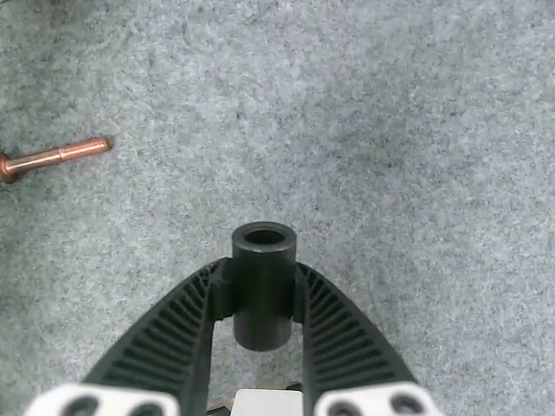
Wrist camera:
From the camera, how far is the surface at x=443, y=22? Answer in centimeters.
27.0 centimeters

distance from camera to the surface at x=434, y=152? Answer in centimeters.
26.4 centimeters

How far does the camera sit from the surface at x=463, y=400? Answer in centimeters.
25.3 centimeters

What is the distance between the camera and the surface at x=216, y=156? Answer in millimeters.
263 millimeters

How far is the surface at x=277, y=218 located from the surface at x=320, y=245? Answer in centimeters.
3.3 centimeters

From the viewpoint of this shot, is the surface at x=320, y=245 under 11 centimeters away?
no

